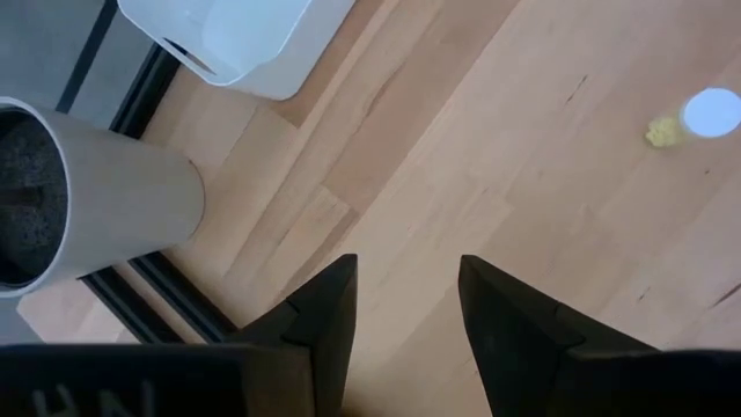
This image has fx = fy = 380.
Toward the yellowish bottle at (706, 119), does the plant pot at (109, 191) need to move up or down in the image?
up
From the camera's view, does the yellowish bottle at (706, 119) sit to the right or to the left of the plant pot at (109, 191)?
right
